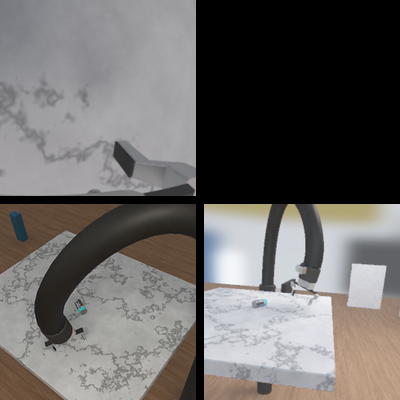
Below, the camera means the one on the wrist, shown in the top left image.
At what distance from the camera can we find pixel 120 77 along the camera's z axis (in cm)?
15.3

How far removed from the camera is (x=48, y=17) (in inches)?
4.86

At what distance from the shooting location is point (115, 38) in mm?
149

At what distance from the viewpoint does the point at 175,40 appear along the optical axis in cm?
18.3

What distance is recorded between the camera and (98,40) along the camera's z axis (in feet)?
0.47

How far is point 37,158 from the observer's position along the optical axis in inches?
5.01

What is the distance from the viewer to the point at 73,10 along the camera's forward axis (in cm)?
13.2

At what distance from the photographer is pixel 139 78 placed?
6.40 inches
